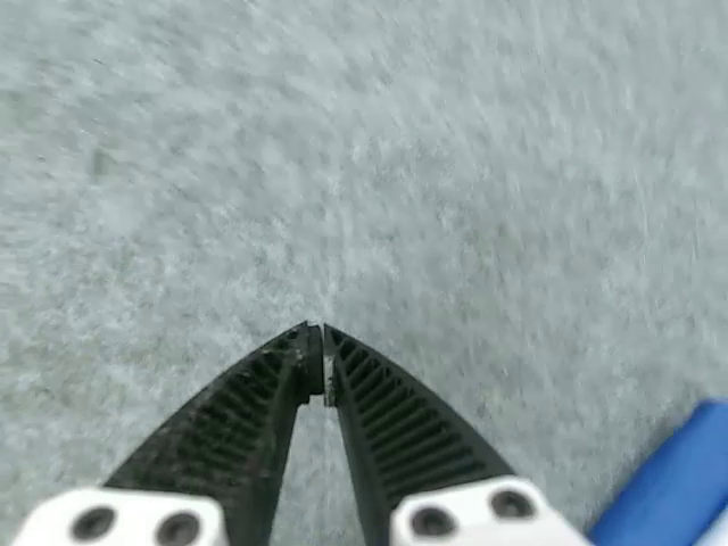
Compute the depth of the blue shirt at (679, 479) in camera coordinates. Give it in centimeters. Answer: Close to 20.8 centimeters.
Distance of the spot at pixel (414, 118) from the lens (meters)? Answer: Somewhere near 0.241 meters.
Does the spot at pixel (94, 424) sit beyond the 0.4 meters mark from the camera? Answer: No
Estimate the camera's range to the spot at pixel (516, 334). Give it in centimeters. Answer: Roughly 22.5 centimeters.
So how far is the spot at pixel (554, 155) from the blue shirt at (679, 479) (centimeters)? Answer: They're about 15.1 centimeters apart.
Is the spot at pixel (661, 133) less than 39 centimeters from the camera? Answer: Yes
